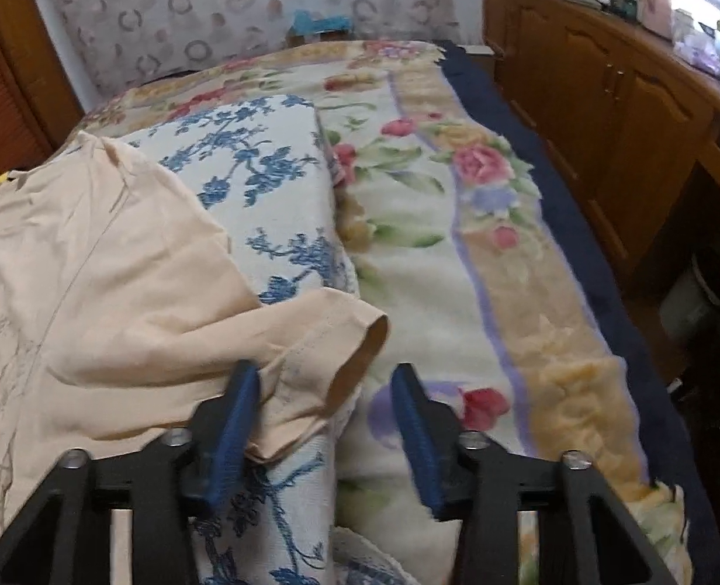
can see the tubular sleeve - Yes
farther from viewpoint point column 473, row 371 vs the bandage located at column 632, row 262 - Not in the image
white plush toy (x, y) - Not in the image
